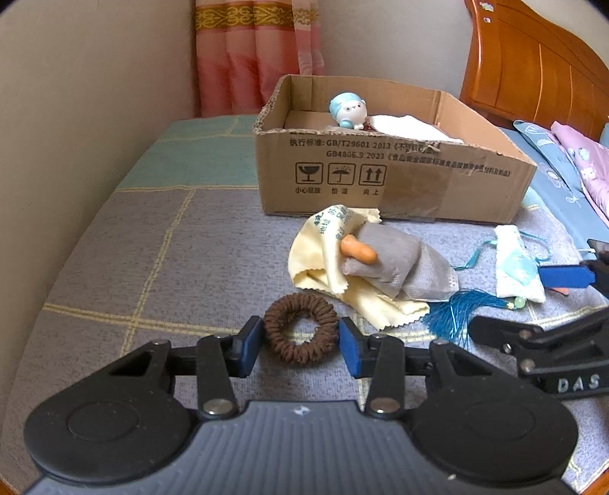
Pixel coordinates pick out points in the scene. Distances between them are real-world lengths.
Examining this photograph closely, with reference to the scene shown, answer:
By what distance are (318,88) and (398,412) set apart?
1.383ft

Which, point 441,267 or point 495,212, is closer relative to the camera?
point 441,267

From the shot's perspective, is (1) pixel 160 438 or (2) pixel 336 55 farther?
(2) pixel 336 55

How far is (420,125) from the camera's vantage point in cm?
35.0

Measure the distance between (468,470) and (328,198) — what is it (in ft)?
0.683

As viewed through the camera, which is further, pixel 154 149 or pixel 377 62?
pixel 377 62

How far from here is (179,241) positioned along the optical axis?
0.216 metres

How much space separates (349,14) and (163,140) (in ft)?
2.951

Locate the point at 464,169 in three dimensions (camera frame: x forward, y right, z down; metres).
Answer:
(0.195, 0.132, -0.071)

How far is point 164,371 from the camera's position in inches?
2.94

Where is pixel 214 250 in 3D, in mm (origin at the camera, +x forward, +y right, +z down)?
(211, -66, -4)

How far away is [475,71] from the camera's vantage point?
729 millimetres

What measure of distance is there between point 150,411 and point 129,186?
300 millimetres

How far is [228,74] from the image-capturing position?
56.2cm

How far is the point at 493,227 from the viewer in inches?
9.36

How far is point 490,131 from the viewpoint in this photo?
253mm

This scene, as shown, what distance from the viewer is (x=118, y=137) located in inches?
11.67

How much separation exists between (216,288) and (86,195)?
206mm

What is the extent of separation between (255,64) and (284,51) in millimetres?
77

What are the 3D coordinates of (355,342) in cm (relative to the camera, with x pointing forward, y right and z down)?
(11.2, 2.2, 3.6)

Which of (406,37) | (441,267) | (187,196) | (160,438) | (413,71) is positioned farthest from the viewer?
(413,71)

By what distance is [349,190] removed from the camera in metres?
0.217

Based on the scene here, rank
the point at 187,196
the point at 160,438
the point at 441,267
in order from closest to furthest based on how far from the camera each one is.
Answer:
the point at 160,438 → the point at 441,267 → the point at 187,196
